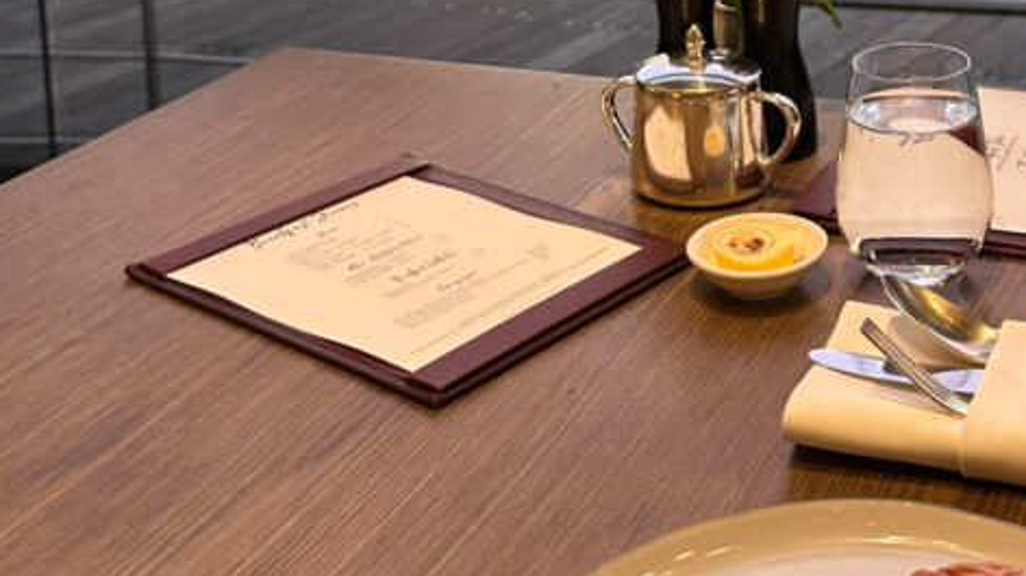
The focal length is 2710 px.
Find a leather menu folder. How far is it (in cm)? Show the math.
Position in the image: (466, 355)
Endpoints: (129, 274), (681, 266)
Apparent size = √((681 − 129)² + (274 − 266)²) = 552 px
True size ≈ 27.7 cm
Distance = focal length × true size / apparent size = 2710 × 27.7 / 552 = 136.0 cm
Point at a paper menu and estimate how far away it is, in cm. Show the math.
Position in the image: (405, 268)
Endpoints: (172, 281), (631, 255)
Apparent size = √((631 − 172)² + (281 − 255)²) = 460 px
True size ≈ 24.2 cm
Distance = focal length × true size / apparent size = 2710 × 24.2 / 460 = 142.6 cm
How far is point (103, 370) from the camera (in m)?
1.323
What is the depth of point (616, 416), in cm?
125.5
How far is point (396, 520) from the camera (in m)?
1.169
